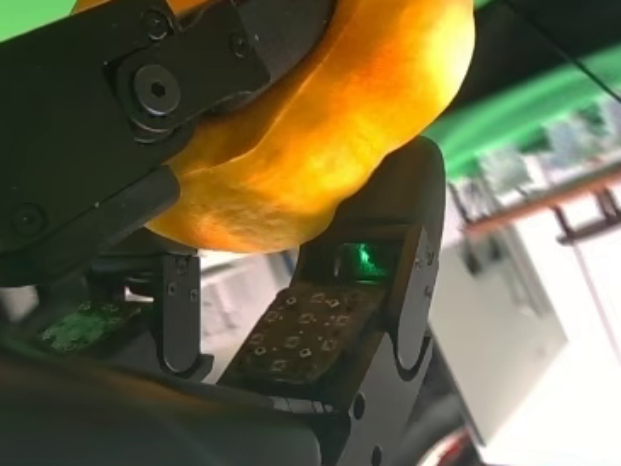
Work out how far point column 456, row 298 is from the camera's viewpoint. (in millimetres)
1061

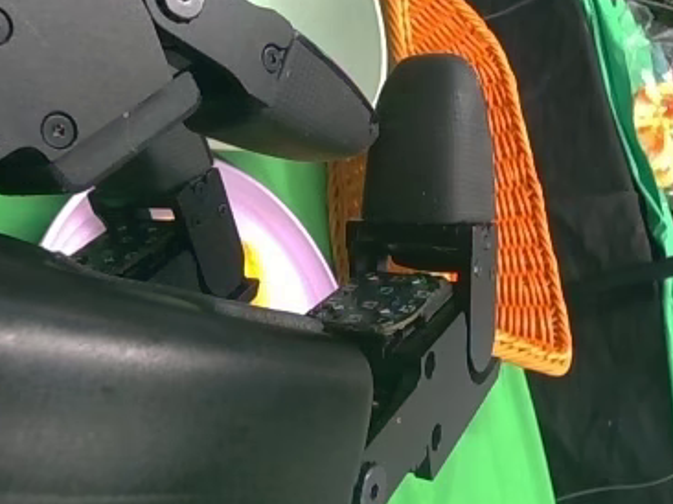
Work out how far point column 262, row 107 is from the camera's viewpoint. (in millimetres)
120

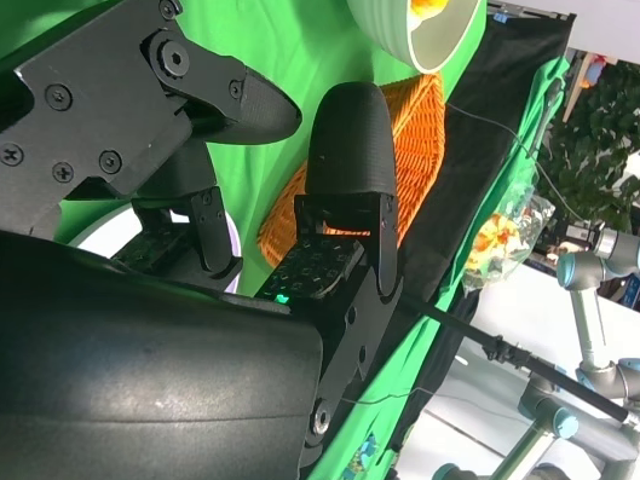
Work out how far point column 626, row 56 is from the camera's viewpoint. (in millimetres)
2252

